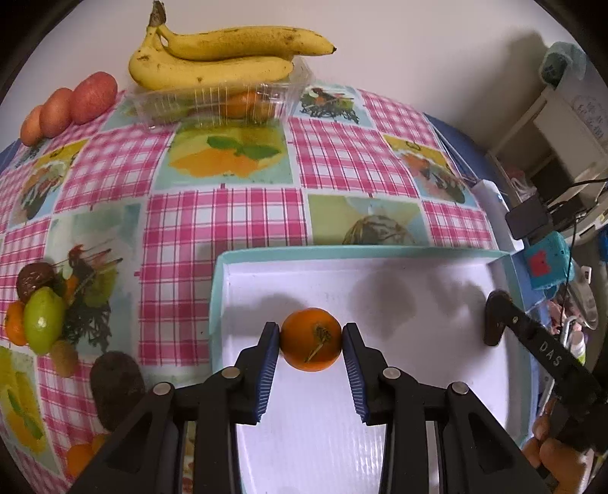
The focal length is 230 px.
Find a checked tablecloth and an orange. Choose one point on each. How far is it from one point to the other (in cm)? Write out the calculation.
Checked tablecloth: pixel (224, 224), depth: about 15.7 cm
Orange: pixel (311, 339), depth: about 10.7 cm
Difference across the image: about 8.9 cm
Depth difference = 15.7 - 10.7 = 5.0 cm
Straight-line distance = sqrt(difference across the image^2 + depth difference^2) = sqrt(8.9^2 + 5.0^2) = 10.2 cm
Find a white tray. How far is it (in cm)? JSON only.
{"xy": [418, 289], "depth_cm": 18.0}
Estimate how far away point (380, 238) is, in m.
0.185
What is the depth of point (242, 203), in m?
0.164
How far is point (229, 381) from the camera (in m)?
0.067
